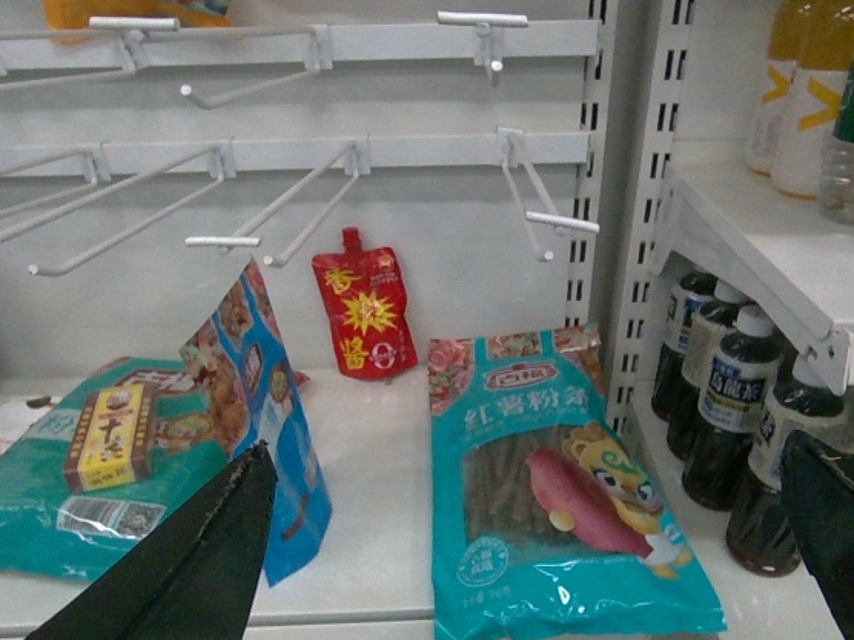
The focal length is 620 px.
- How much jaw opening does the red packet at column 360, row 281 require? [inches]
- About 3.5 inches.
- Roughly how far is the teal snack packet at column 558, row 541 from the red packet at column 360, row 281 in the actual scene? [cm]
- About 35.9 centimetres.
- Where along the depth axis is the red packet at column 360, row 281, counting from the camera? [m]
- About 0.679 metres.
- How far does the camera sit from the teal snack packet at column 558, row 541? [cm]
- About 45.6 centimetres.
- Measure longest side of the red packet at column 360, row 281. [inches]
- About 7.0 inches.
